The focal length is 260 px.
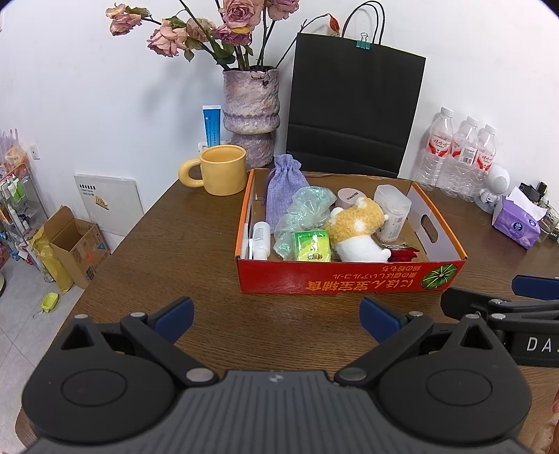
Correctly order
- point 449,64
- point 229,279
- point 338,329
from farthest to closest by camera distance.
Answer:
point 449,64, point 229,279, point 338,329

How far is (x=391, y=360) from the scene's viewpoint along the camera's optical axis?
0.207 ft

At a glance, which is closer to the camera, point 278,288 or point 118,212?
point 278,288

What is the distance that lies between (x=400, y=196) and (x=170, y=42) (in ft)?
1.568

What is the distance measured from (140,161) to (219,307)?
0.728m

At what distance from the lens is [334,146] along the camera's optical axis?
0.522 meters

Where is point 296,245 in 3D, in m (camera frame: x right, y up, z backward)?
(0.026, -0.014, -0.357)

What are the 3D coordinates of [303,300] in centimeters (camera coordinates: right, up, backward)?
(3.5, -8.8, -34.3)

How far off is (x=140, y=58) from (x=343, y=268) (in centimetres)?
79.1

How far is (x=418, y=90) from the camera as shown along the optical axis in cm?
39.0

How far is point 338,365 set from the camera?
272 millimetres

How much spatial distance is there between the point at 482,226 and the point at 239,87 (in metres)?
0.656

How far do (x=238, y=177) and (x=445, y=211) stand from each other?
48.9 cm

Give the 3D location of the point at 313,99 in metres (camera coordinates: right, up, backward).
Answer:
(0.073, 0.270, -0.469)

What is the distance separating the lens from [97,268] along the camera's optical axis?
112.1cm

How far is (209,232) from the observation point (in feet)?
1.436

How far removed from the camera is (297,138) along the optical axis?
1.743 feet

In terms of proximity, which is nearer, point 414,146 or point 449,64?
point 449,64

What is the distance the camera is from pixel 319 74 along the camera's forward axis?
1.429ft

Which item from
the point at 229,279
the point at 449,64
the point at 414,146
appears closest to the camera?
the point at 229,279

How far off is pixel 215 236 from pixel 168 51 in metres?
0.343

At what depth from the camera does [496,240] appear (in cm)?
46.2
